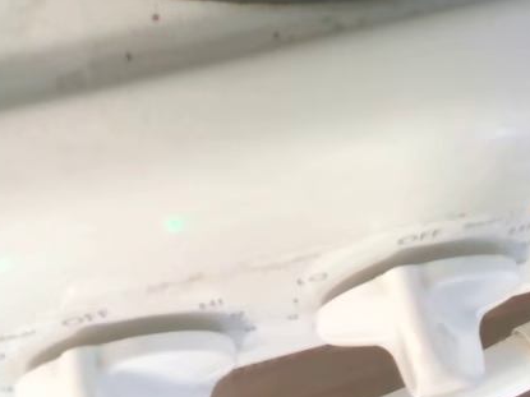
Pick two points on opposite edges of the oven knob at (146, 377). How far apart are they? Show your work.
Real span: about 4.4 cm
Edge pixels: (22, 377), (221, 377)
Span in the image = 221 - 22 = 199 px
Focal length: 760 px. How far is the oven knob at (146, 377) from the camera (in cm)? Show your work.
Depth = focal length * real span / span in the image = 760 * 4.4 / 199 = 16.8 cm
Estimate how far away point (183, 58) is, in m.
0.135
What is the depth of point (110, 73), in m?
0.134
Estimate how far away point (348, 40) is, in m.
0.129
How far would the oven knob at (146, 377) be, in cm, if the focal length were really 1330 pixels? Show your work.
Depth = focal length * real span / span in the image = 1330 * 4.4 / 199 = 29.4 cm
